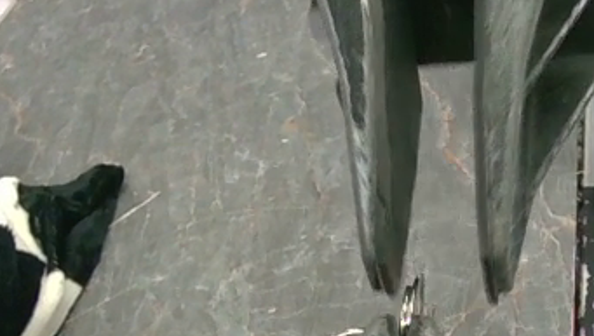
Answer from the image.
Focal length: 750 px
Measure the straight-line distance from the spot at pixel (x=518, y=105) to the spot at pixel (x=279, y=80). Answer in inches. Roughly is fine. ~26 inches
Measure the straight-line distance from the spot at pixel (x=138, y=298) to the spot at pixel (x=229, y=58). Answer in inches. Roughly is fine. ~12 inches
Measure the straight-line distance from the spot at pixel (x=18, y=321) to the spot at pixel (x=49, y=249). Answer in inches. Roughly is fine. ~3 inches
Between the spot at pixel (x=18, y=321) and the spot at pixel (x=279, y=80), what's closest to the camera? The spot at pixel (x=18, y=321)
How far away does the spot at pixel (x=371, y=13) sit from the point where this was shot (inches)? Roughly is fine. ~6 inches
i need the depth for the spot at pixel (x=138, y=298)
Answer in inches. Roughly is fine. ~24 inches
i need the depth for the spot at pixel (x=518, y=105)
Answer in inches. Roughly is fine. ~5 inches
